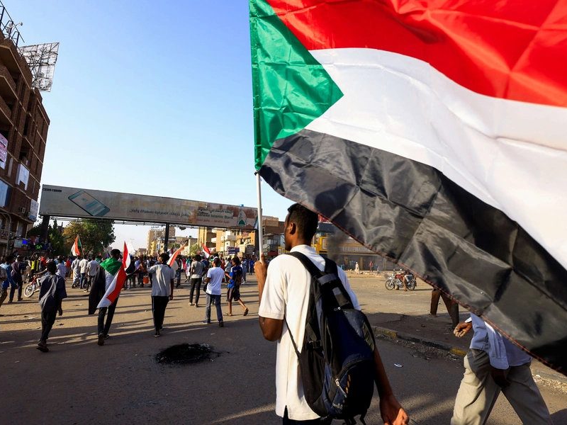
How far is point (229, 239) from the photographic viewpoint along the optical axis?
78.7 m

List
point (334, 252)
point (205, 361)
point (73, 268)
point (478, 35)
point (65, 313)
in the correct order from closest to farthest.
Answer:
1. point (478, 35)
2. point (205, 361)
3. point (65, 313)
4. point (73, 268)
5. point (334, 252)

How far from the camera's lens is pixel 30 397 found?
4.44m

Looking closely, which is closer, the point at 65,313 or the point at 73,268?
the point at 65,313

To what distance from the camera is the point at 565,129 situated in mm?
1347

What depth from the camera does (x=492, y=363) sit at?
9.60 feet

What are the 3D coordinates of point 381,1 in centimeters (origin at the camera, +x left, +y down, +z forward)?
(-57, -123, 203)

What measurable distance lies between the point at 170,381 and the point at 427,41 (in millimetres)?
5245

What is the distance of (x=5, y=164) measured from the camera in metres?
32.9

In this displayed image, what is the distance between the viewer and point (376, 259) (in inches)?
1868

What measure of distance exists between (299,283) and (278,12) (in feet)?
6.77

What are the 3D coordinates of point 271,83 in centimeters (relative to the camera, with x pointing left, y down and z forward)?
(10, -100, 267)

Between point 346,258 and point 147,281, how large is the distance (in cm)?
3031

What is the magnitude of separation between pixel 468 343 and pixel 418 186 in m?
6.68

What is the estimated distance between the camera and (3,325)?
891 cm

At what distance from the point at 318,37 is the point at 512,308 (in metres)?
2.03

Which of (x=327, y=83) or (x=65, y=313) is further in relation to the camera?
(x=65, y=313)

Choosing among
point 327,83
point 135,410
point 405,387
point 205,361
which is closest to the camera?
point 327,83

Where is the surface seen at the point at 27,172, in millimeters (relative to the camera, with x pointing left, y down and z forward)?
(29867, -4685, 40379)

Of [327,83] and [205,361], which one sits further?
[205,361]

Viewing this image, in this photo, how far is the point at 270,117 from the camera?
264cm

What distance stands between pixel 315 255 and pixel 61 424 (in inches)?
147

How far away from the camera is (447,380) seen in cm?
519
